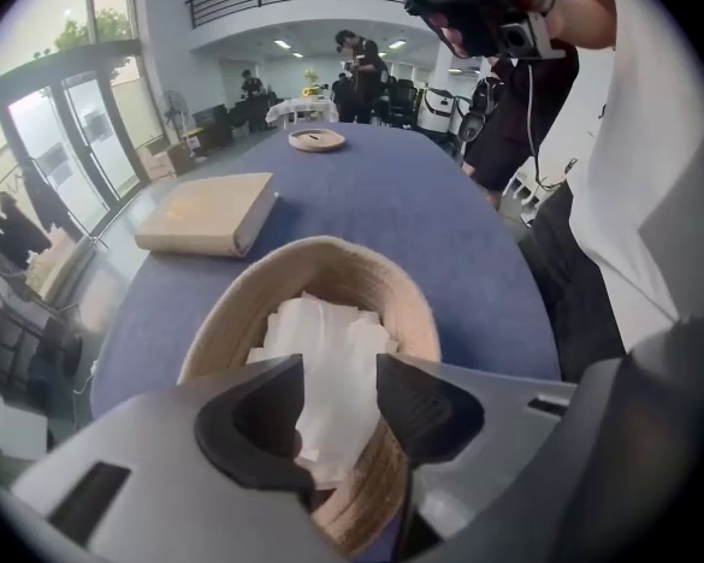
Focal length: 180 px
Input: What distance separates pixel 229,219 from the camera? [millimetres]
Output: Maybe 211 millimetres.
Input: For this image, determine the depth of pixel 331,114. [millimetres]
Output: 1416 millimetres or so.
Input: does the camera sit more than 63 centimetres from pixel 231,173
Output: no
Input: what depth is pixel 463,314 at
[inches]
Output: Close to 8.2 inches.
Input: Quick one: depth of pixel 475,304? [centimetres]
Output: Approximately 21.7 centimetres.
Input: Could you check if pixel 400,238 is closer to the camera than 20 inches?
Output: yes
